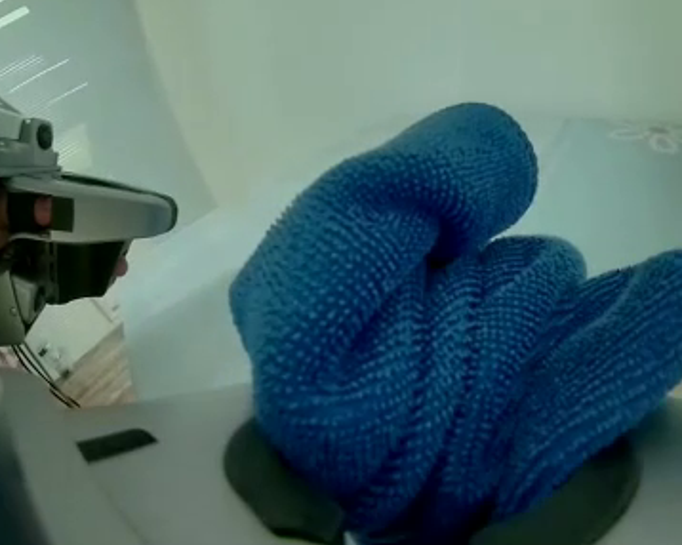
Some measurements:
spatial distance the surface at (267, 132) to the surface at (216, 42): 20.8 inches
Euclidean distance the surface at (246, 153) to the surface at (547, 162): 47.3 inches
3D distance between the surface at (580, 0) and the surface at (650, 202): 13.4 inches
